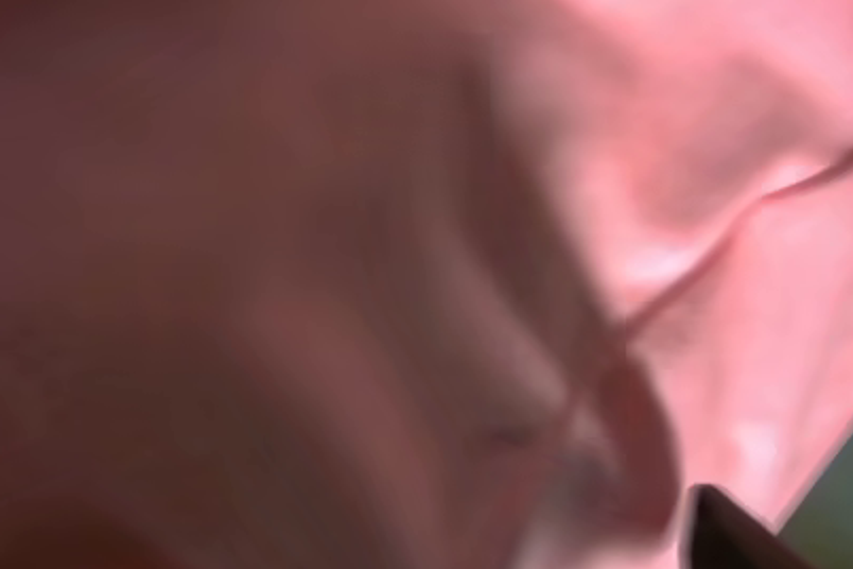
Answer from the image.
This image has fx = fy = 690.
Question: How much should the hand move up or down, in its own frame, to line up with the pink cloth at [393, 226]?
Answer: up by 3.8 cm

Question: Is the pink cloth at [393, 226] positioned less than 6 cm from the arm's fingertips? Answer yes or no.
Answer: yes

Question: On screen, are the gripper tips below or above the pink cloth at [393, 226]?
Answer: below

